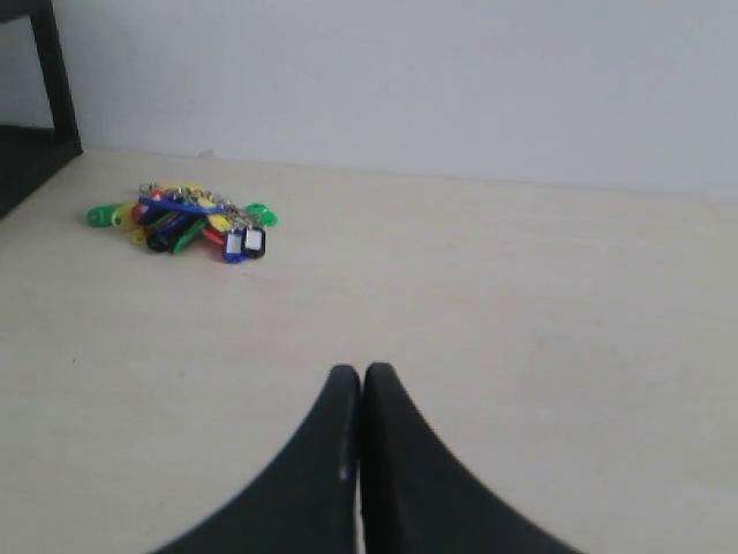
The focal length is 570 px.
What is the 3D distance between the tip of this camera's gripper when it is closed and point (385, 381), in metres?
0.016

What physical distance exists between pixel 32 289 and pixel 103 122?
0.960ft

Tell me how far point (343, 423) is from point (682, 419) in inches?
14.20

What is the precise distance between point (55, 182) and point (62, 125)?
0.086m

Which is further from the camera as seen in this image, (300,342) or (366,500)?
(300,342)

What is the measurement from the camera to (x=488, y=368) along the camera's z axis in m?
0.405

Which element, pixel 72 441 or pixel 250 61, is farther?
pixel 250 61

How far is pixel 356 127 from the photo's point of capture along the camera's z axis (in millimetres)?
657

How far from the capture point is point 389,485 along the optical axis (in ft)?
0.246

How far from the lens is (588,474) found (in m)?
0.334

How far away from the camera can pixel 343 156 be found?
677 mm

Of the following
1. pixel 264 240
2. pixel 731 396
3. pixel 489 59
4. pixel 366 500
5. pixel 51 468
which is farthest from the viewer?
pixel 489 59

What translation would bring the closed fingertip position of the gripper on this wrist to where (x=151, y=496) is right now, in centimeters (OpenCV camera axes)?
(-11.6, 9.9, 18.9)

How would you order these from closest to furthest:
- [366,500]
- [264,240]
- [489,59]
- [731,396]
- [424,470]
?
[424,470] → [366,500] → [731,396] → [264,240] → [489,59]

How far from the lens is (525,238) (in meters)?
0.564

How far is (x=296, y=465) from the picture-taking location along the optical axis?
7.8 centimetres

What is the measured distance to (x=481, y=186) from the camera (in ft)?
2.174

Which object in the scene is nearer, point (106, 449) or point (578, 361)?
point (106, 449)

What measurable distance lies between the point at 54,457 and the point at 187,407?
7.5cm

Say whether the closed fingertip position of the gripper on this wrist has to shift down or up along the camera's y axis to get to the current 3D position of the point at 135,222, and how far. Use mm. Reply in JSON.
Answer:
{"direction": "up", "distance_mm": 61}

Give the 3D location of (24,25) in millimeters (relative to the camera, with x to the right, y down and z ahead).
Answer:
(-375, -249, 627)

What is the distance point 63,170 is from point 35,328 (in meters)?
0.287

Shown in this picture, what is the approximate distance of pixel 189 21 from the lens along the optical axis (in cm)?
61.1

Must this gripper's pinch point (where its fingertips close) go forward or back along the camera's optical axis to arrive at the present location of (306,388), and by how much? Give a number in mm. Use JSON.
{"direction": "forward", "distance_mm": 261}

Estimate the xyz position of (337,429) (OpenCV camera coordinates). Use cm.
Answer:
(-0.5, 2.7, 8.8)

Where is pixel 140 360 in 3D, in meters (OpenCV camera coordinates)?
(-0.157, 0.074, 0.395)

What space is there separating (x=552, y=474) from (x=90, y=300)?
35.7cm
